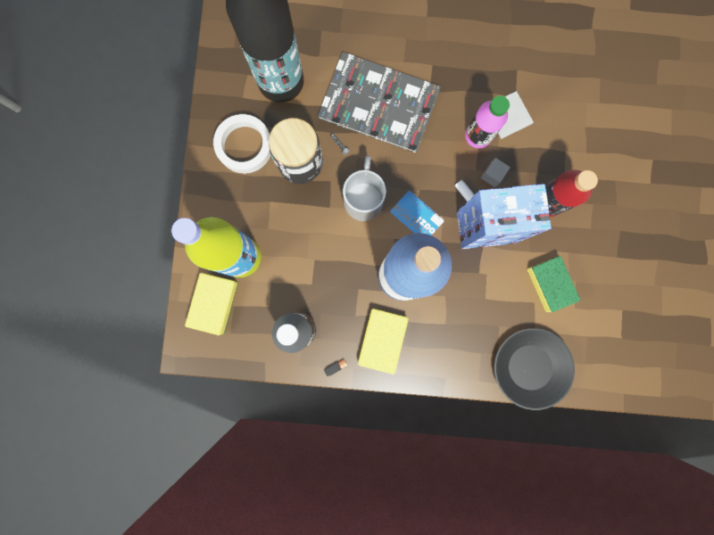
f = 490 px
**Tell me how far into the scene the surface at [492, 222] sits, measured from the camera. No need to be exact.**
74 centimeters

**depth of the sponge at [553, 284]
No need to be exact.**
87 centimeters

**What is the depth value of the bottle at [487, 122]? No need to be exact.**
82 centimeters

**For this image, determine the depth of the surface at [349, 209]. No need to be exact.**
86 centimeters

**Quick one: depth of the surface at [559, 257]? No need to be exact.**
88 centimeters

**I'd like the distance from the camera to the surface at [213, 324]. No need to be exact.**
86 centimeters

